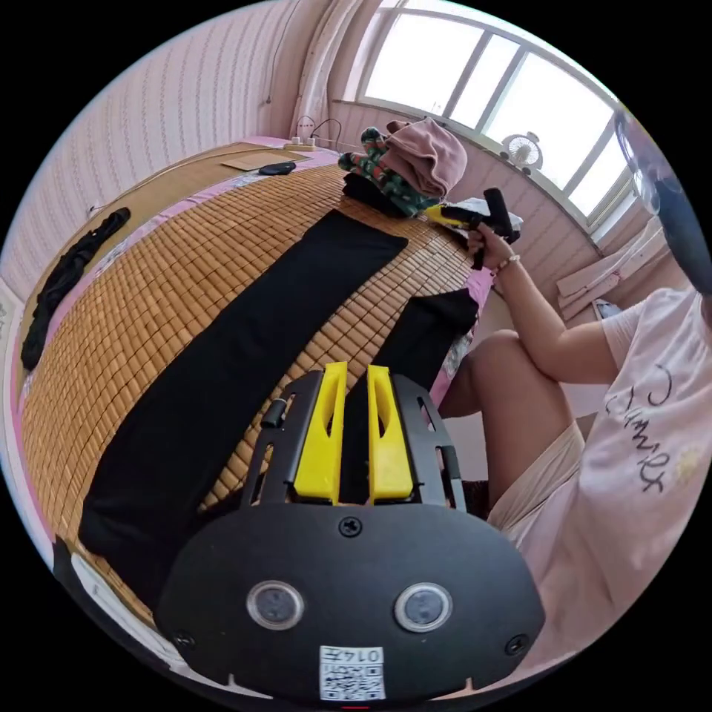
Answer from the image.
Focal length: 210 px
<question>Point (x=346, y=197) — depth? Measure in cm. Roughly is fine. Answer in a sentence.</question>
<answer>I'd say 64 centimetres.</answer>
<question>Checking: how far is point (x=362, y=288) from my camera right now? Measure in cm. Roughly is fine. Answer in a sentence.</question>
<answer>It's roughly 45 centimetres from the lens.</answer>
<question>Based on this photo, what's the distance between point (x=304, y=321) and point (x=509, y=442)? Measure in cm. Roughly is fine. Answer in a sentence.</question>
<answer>That's roughly 46 centimetres.</answer>
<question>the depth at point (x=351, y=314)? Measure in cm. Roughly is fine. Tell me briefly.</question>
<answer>Roughly 42 centimetres from the viewpoint.</answer>
